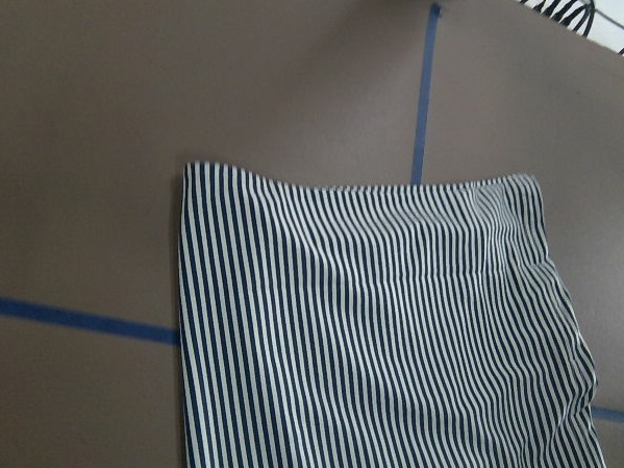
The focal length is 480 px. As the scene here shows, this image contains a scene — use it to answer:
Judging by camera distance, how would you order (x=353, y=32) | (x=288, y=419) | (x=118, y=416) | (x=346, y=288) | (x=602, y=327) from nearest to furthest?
(x=118, y=416), (x=288, y=419), (x=346, y=288), (x=353, y=32), (x=602, y=327)

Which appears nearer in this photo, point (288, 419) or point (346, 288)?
point (288, 419)

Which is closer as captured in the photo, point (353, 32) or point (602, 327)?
point (353, 32)

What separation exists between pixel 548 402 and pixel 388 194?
0.211 metres

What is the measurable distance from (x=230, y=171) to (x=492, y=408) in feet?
0.875

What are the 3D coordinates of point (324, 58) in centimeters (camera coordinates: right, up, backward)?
(1.0, 14.2, -39.4)

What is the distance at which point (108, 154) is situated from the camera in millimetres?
314

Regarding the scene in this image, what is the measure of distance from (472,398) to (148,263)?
0.848 feet

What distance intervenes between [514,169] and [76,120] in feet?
1.193

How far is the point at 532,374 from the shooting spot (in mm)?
391

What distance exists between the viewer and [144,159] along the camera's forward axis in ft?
1.056

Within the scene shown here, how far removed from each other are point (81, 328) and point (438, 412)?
25.2 centimetres

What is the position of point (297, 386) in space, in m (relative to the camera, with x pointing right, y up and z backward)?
(-0.010, -0.101, -0.321)

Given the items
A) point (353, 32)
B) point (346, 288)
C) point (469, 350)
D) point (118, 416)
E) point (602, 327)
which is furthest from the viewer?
point (602, 327)

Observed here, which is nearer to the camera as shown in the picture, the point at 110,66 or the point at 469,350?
the point at 110,66

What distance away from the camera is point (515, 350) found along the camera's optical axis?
39.4 cm

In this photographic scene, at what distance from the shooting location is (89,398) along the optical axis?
0.279m

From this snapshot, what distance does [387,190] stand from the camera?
388mm

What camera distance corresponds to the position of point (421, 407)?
1.158 feet

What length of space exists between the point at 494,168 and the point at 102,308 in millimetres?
342

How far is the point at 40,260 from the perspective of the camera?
28.6 cm

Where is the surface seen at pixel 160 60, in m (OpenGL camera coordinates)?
(-0.106, 0.122, -0.342)

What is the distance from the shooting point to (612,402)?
1.414ft
